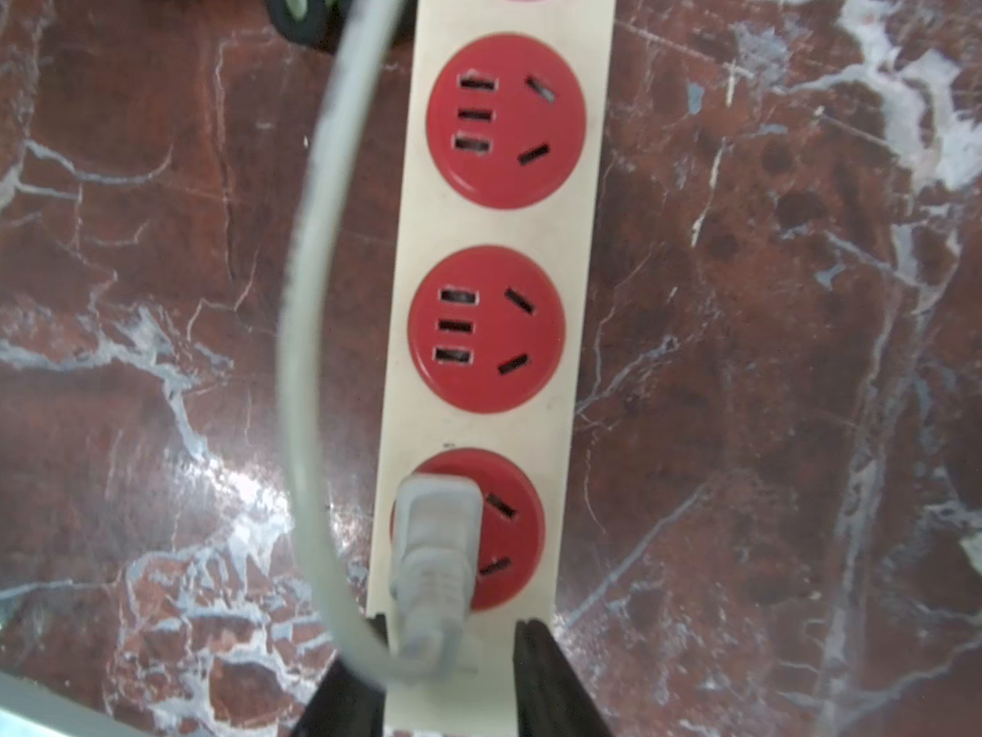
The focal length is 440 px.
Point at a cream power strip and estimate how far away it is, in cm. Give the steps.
Location: (512, 49)
Edge pixels: (389, 347), (578, 365)
Apparent span = sqrt((578 - 389)**2 + (365 - 347)**2) = 190 px
Actual span ~ 4.5 cm
Distance = focal length * actual span / apparent span = 440 * 4.5 / 190 = 10.4 cm
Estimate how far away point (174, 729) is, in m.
0.14
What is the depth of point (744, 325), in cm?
13.4
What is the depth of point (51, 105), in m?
0.13
